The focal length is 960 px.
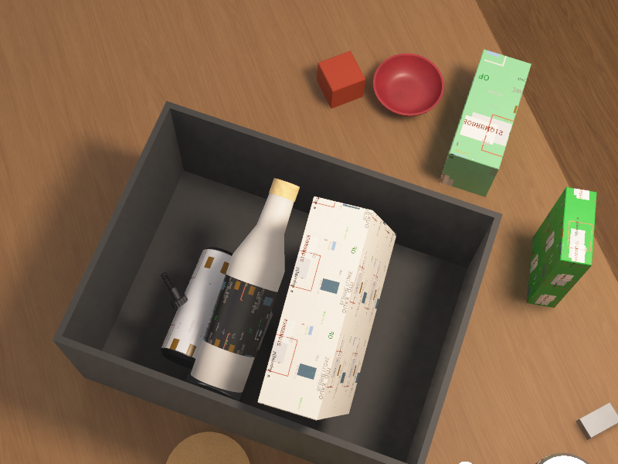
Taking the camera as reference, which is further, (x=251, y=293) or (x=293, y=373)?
(x=251, y=293)

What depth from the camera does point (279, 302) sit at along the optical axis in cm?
119.1

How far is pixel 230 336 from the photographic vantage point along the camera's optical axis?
1023 millimetres

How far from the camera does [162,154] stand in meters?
1.133

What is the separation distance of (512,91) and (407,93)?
0.499 feet

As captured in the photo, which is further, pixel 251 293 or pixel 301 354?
pixel 251 293

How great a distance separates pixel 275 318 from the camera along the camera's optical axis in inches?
46.60

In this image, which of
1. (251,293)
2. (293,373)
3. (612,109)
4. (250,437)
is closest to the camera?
(293,373)

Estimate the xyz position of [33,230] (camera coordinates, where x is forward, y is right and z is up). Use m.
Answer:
(1.222, -0.349, 0.002)

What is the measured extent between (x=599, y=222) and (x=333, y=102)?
932 millimetres

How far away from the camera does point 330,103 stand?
1.287 meters

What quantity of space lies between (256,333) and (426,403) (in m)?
0.226

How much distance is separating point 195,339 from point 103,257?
134 millimetres

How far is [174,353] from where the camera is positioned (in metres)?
1.061

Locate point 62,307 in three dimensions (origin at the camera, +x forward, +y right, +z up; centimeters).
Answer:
(118.5, -30.3, -9.3)

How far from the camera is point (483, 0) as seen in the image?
7.209 feet

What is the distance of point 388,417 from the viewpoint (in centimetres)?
114.2

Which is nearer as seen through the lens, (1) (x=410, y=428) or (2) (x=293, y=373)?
(2) (x=293, y=373)

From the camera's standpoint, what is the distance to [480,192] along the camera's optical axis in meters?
1.245

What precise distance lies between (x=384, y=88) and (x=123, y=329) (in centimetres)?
46.9

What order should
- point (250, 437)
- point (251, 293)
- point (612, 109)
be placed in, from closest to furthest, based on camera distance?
point (251, 293) → point (250, 437) → point (612, 109)

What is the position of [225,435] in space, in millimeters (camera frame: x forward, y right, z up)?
(1133, -98, -238)

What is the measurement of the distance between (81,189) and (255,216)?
0.747 feet
